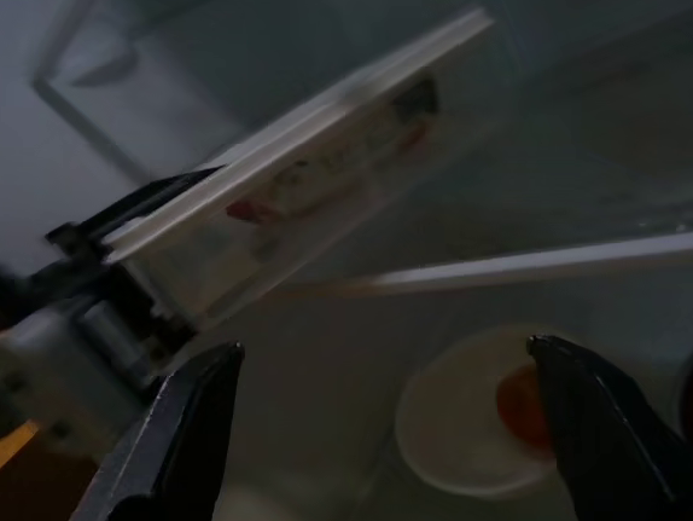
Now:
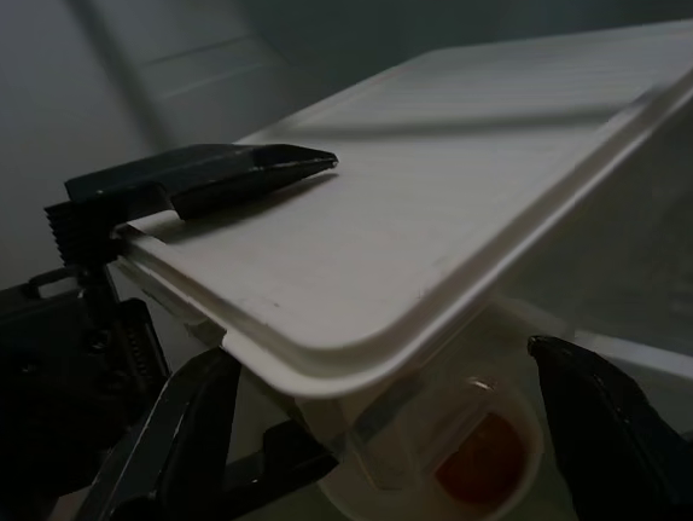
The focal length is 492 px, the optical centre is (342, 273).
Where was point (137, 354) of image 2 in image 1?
moved
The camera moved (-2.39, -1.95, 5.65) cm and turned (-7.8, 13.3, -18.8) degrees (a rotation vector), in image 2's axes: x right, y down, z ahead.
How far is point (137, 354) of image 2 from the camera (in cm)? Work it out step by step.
Match in image 1: it moved, so can't triangulate
Depth by eye ≈ 14.6 cm
